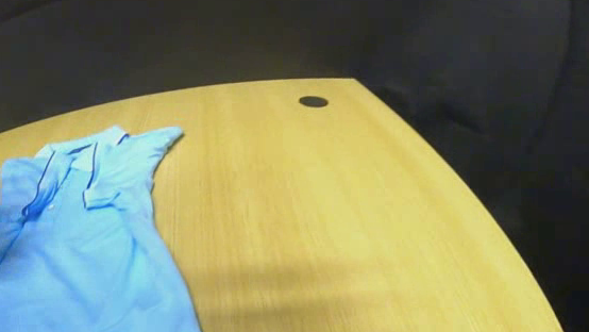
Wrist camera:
Estimate the camera's range to the spot at column 102, row 122. Roughly is fine. Don't use digits.
fifty-six centimetres

Estimate the distance between the camera and the spot at column 335, row 228. Roughly is fine. Don't use digits.
thirty-three centimetres

How far from the camera would you say the spot at column 253, row 168 is? Roughly is fine. Don't use digits.
forty-one centimetres

Could you estimate how far the spot at column 218, row 234 is from the camera? Roughly is fine. Don't use digits.
thirty-one centimetres

Camera distance of the spot at column 91, row 230? Roughly is fine. Don't use digits.
thirty centimetres

Please report the distance between the lens and the spot at column 358, row 97. Roughly is fine. Don't use digits.
sixty-five centimetres

